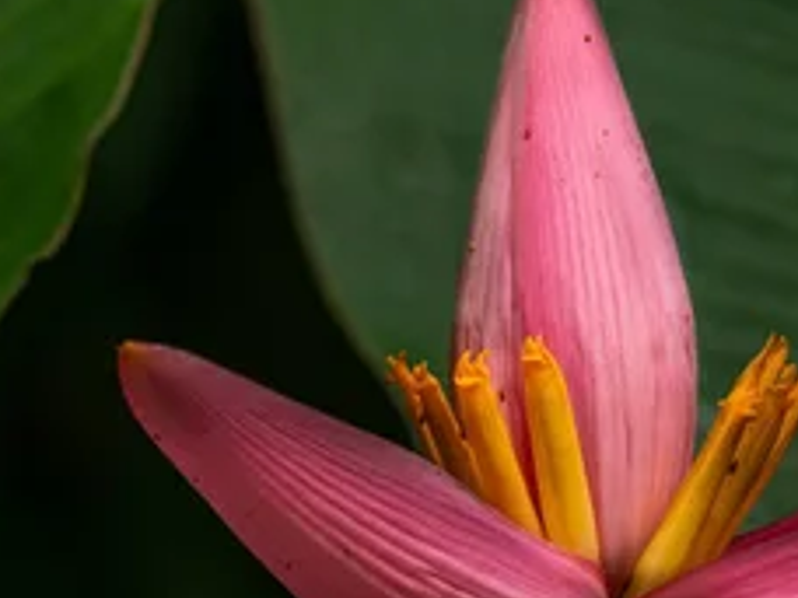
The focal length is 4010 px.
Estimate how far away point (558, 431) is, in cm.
66.3
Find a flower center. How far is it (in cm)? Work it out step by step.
Pixel: (565, 470)
Edges: (418, 435), (775, 466)
Size in the image = sqrt((775 - 418)**2 + (466 - 435)**2) = 358 px
True size ~ 6.0 cm
Distance = focal length * true size / size in the image = 4010 * 6.0 / 358 = 67.2 cm
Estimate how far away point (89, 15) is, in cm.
86.7
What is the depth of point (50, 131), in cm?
86.4
